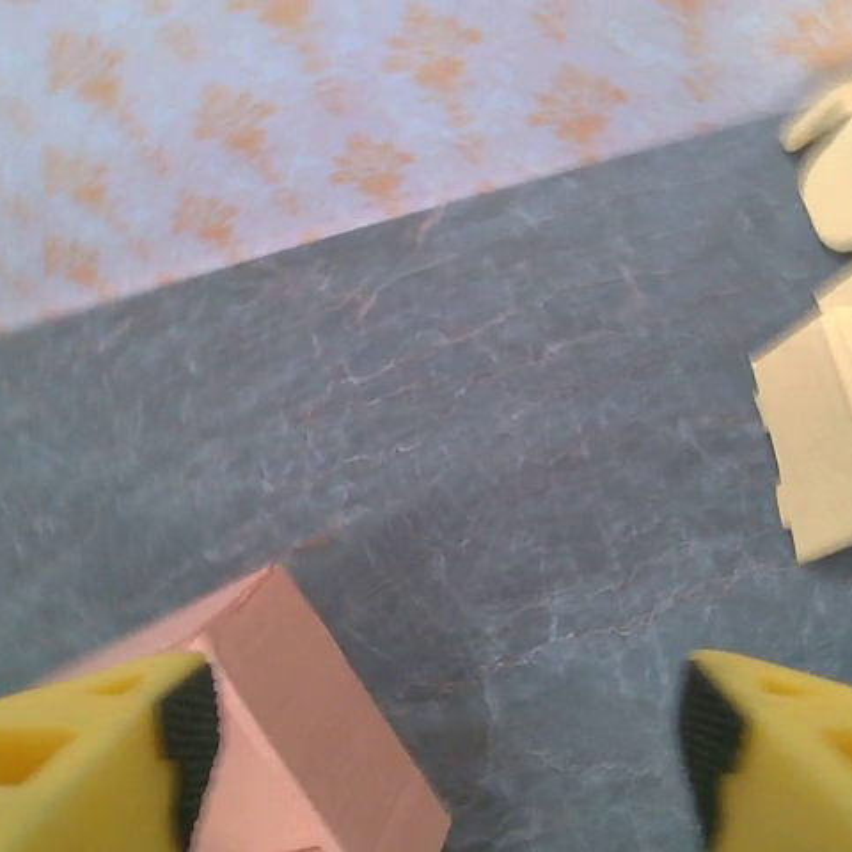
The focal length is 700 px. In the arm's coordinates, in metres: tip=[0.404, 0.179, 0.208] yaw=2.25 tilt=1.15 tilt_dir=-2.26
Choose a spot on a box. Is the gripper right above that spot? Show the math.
Box: pixel (315, 712)
Spot straight below the gripper: (671, 839)
Gap right in the picture ≈ -0.080 m
Gap up in the picture ≈ 0.025 m
Picture right, in the arm's axes = (cos(yaw), sin(yaw)) = (cos(2.25), sin(2.25)) = (-0.628, 0.778)
Picture up, in the arm's axes = (-sin(yaw), cos(yaw)) = (-0.778, -0.628)
Move = gap right * picture right + gap up * picture up = -0.080 * (-0.628, 0.778) + 0.025 * (-0.778, -0.628) = (0.031, -0.078) m
Goal = tip + move = (0.404, 0.179) + (0.031, -0.078) = (0.435, 0.101) m
Distance to move = sqrt(0.031^2 + (-0.078)^2) = 0.084 m
Lined up (within 0.02 m)? 0.084 >= 0.02, so no
